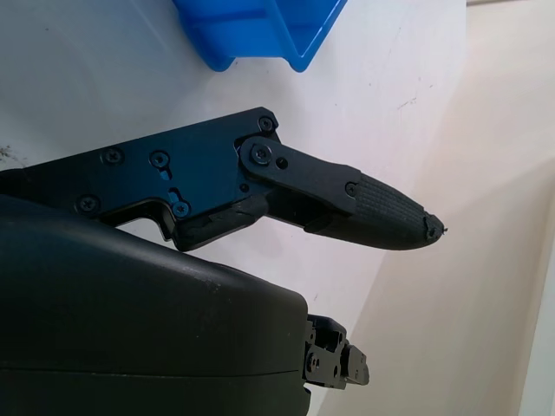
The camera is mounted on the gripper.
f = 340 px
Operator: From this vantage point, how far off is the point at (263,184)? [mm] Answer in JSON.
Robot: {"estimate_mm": 86}
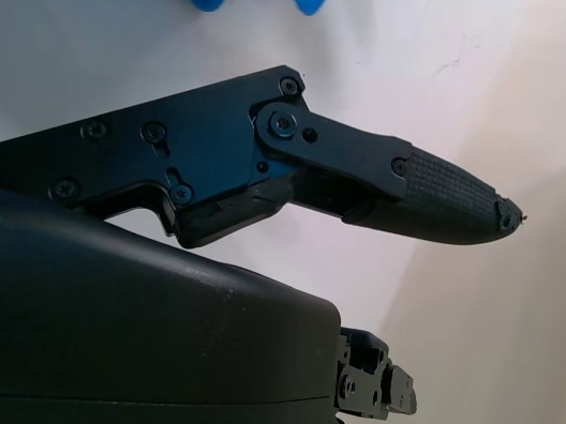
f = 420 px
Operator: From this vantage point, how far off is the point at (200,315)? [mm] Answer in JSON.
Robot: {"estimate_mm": 66}
